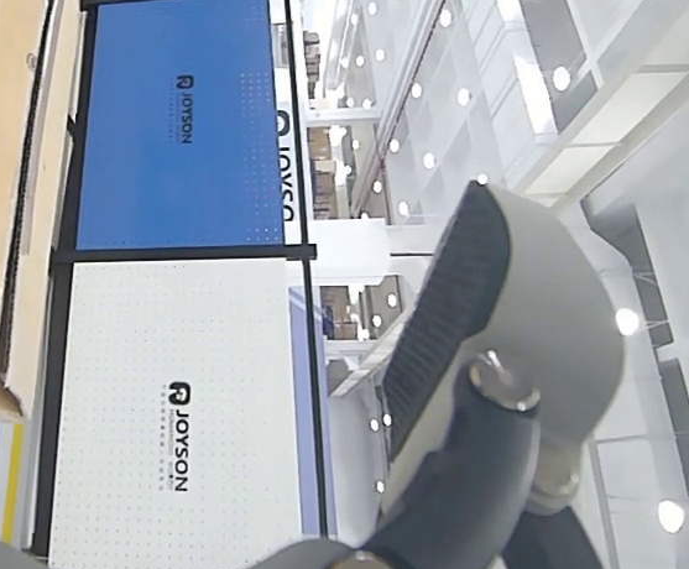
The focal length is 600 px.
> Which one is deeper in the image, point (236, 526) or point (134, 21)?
point (134, 21)
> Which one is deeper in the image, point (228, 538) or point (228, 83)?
point (228, 83)
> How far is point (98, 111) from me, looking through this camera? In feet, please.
around 8.6 ft
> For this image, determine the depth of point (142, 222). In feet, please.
around 8.3 ft
